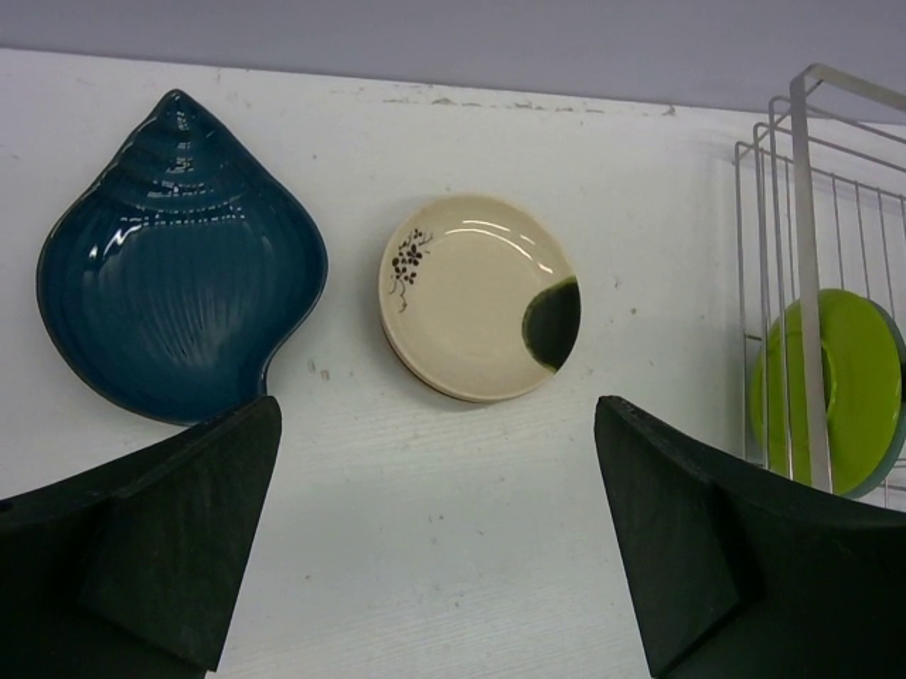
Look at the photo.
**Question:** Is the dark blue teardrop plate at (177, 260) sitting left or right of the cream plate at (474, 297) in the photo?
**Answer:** left

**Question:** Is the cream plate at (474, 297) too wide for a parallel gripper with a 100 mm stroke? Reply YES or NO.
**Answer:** YES

